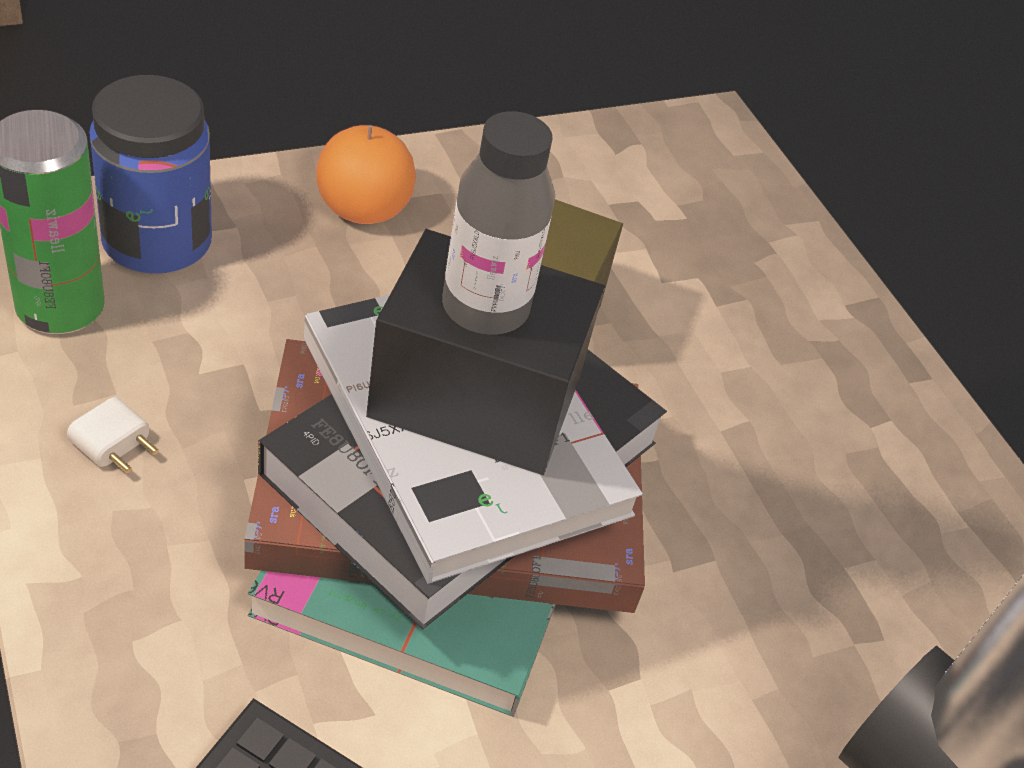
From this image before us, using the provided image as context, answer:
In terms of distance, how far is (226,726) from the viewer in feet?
2.20

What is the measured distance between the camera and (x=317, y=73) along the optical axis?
2.28 meters

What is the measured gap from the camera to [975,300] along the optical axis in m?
2.14

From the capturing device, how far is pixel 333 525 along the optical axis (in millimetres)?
685

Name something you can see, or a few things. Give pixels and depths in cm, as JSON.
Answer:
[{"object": "box", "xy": [480, 372], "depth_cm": 63.9}, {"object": "bottle", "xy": [500, 226], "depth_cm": 58.8}]

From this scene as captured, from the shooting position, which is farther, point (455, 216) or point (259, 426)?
point (259, 426)

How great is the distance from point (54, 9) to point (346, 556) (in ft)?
6.20

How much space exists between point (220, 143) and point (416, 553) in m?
1.59

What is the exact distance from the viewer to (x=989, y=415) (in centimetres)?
197.3

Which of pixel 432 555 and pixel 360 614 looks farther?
pixel 360 614

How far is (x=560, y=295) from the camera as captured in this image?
0.66m

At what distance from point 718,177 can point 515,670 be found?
1.552ft

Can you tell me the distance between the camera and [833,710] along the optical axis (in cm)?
72.6

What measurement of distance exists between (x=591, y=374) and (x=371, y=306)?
128 millimetres

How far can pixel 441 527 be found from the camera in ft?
2.13

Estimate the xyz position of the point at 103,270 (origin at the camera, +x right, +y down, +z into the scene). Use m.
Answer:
(-0.261, -0.072, 0.862)

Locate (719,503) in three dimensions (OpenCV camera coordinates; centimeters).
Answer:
(12.4, 7.2, 80.9)

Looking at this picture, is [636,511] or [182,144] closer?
[636,511]
